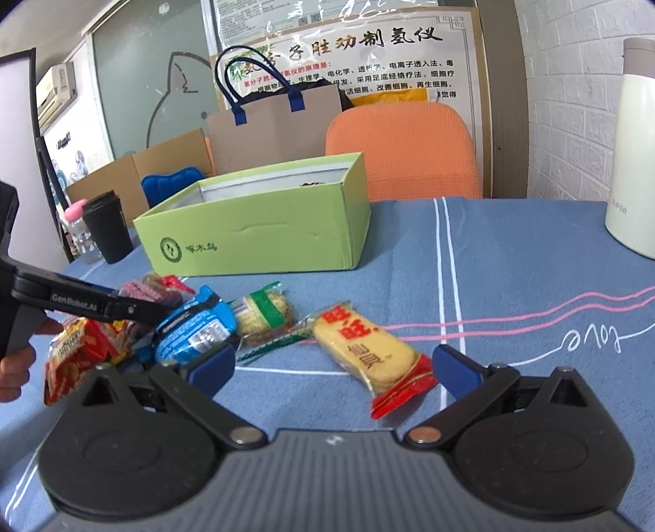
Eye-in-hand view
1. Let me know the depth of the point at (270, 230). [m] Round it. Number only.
0.30
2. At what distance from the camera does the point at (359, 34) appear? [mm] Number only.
772
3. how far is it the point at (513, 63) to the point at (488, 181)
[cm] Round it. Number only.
44
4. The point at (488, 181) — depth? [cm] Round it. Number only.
95
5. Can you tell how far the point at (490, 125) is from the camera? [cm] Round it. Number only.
85
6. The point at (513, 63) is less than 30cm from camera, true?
No.
